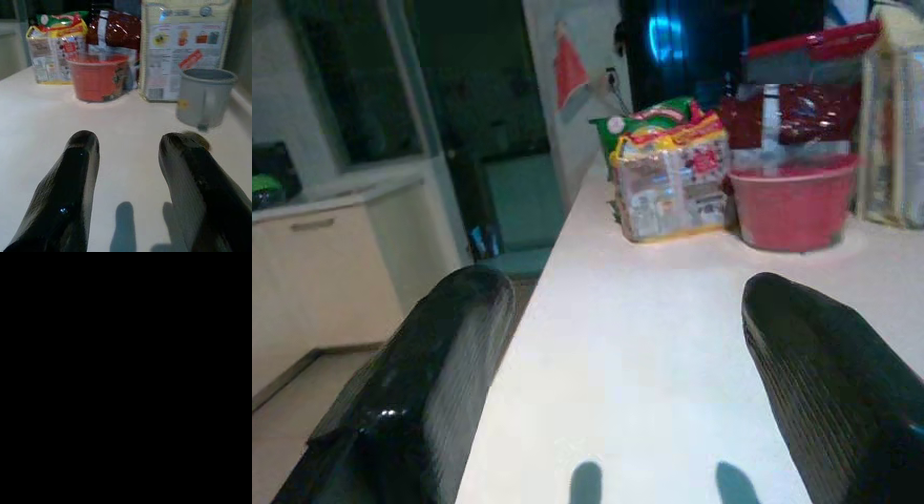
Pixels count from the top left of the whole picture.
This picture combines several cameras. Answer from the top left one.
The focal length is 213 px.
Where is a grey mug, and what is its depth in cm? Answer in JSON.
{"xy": [205, 98], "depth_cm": 30.7}
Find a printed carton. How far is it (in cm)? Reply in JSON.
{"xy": [187, 47], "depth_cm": 37.2}
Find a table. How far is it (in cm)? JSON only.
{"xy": [7, 137], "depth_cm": 32.3}
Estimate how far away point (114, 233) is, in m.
0.18
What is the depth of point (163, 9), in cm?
35.4
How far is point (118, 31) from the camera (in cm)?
46.0
